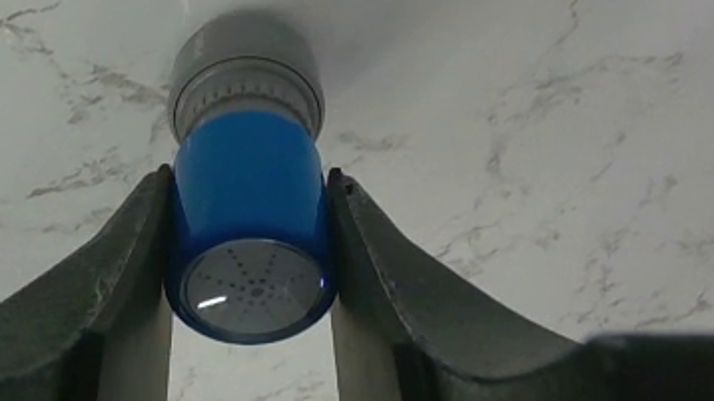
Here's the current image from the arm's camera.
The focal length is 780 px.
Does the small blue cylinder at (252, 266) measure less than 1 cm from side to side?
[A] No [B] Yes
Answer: A
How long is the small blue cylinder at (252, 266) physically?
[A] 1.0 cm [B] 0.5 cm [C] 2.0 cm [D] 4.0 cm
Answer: D
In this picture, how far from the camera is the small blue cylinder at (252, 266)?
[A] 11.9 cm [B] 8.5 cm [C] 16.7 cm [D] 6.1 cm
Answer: A
